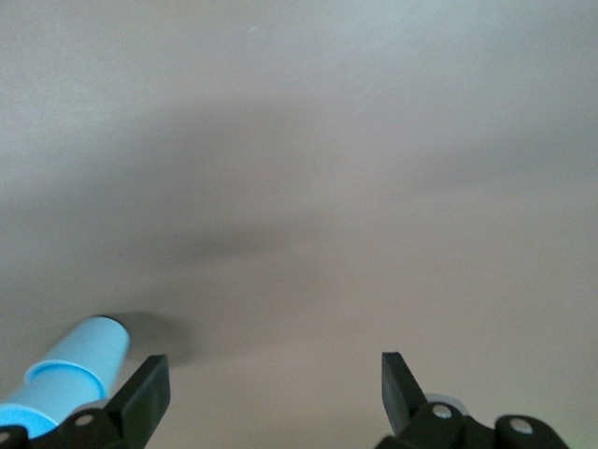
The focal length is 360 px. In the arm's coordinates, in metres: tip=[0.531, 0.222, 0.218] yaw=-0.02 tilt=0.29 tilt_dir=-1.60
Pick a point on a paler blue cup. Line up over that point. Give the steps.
Paler blue cup: pixel (76, 374)
Where the gripper would land: (288, 199)
Error right in the image ≈ -0.196 m
Error up in the image ≈ -0.133 m
Image right, in the arm's axes = (cos(yaw), sin(yaw)) = (cos(-0.02), sin(-0.02)) = (1.000, -0.020)
Image up, in the arm's axes = (-sin(yaw), cos(yaw)) = (0.020, 1.000)
Move = error right × image right + error up × image up = -0.196 × (1.000, -0.020) + (-0.133) × (0.020, 1.000) = (-0.199, -0.129) m
Goal = tip + move = (0.531, 0.222) + (-0.199, -0.129) = (0.332, 0.093) m
Length of the move = √((-0.199)² + (-0.129)²) = 0.237 m
Lined up before moving (within 0.02 m)? 0.237 ≥ 0.02, so no
